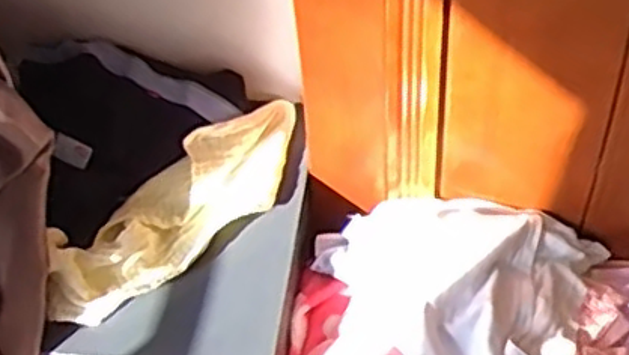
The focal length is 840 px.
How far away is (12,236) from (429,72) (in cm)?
48.5

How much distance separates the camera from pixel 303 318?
1016 millimetres

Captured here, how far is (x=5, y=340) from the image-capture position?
914mm

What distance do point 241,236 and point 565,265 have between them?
399 mm

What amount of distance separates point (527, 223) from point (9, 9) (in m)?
0.68

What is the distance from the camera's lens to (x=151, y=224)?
1.01 meters

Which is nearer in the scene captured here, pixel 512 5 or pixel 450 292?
pixel 512 5

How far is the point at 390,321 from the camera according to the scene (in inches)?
38.75

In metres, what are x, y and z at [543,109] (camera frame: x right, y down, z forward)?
(0.251, -0.075, 0.915)

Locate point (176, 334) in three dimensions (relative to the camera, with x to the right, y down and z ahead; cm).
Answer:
(-15.7, 18.0, 96.9)

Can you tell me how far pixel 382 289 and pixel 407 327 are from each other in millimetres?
58

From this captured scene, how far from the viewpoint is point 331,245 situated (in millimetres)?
1051

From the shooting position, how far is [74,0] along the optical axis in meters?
1.09

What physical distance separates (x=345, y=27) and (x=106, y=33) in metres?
0.39

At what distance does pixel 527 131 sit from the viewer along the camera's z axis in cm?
94.1

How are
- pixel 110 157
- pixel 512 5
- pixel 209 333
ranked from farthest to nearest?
pixel 110 157
pixel 209 333
pixel 512 5

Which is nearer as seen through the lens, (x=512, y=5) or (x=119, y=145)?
(x=512, y=5)

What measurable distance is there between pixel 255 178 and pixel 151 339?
23.1 cm

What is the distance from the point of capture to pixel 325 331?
3.326 feet

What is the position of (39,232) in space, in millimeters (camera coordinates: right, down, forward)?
(-307, 62, 953)

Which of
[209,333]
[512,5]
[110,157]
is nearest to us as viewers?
[512,5]

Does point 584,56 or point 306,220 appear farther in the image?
point 306,220

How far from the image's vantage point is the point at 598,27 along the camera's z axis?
2.786 ft
